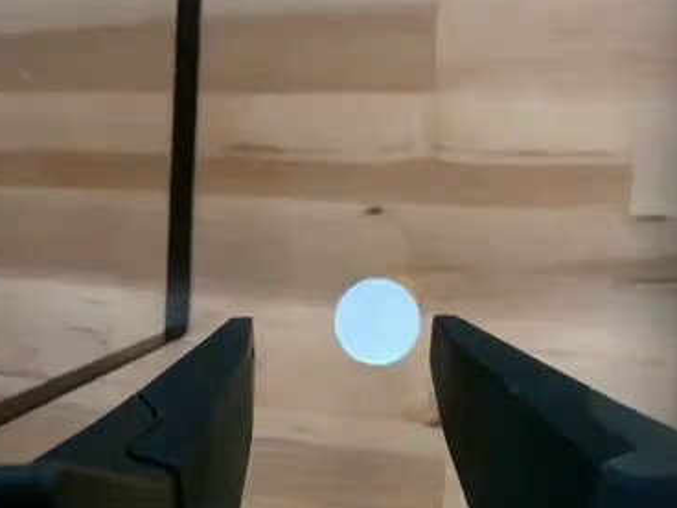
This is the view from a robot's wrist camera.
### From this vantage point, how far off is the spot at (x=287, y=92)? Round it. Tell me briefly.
The range from the camera to the spot at (x=287, y=92) is 25 cm.

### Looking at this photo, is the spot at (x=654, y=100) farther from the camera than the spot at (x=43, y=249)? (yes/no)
No

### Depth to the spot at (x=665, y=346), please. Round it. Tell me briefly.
The distance from the camera to the spot at (x=665, y=346) is 23 cm.

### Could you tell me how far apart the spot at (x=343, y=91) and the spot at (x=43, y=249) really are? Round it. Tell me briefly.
The spot at (x=343, y=91) and the spot at (x=43, y=249) sit about 16 cm from each other.

